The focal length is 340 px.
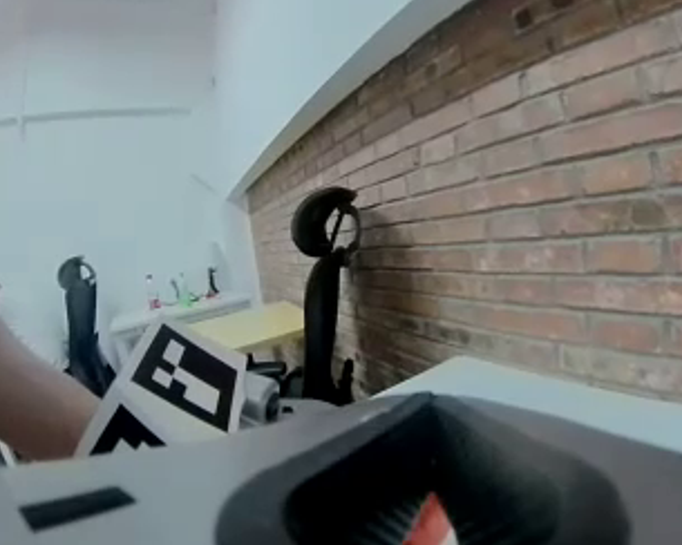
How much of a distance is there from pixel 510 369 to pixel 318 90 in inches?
30.14

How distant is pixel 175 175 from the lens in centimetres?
222.5

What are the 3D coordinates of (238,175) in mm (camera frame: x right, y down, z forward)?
(-544, -487, 1761)

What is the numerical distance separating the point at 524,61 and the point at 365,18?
0.323 m

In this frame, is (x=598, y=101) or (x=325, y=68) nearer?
(x=598, y=101)

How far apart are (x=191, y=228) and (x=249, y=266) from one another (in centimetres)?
45.5

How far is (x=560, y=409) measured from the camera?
40.1 cm

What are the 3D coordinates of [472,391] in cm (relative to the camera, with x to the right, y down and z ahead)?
(20.9, 20.6, 52.5)

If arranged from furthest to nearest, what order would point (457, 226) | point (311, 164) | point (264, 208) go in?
point (264, 208)
point (311, 164)
point (457, 226)

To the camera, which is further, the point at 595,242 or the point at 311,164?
the point at 311,164

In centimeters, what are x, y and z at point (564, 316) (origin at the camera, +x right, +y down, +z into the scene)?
(33.6, 7.7, 44.5)

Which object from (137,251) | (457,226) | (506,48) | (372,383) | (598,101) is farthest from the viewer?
(137,251)

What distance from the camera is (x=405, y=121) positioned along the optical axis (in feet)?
2.305

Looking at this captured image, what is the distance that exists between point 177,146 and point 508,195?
2.323 metres

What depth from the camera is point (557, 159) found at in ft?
1.323

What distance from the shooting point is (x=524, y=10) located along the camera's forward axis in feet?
1.255

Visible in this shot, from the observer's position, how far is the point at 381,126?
791mm

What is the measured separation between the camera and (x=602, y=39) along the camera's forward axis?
292 mm

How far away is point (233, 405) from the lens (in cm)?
18.1

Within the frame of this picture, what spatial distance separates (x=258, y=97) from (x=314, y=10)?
0.579m

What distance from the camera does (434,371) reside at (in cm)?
63.8

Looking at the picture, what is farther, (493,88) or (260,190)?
(260,190)

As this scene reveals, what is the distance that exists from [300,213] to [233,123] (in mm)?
1308
